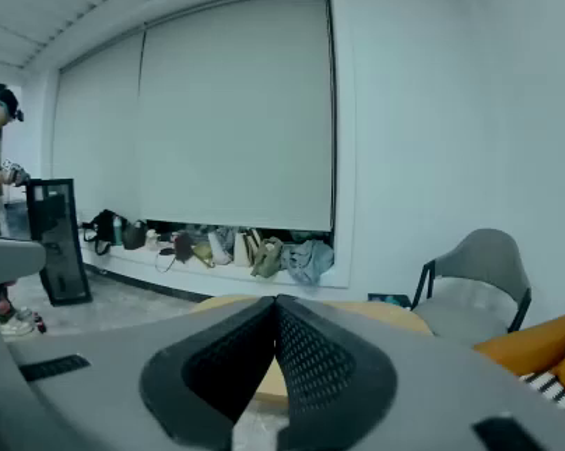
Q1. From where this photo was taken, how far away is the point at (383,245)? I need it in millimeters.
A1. Roughly 1325 mm from the viewpoint.

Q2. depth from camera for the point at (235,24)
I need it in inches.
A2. 49.2 in.

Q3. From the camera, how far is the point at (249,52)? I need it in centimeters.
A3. About 130.7 cm from the camera.

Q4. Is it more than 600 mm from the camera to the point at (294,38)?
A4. yes

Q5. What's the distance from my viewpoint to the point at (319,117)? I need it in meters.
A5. Looks like 1.379 m.

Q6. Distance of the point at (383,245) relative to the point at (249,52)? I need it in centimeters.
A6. ~173.3 cm

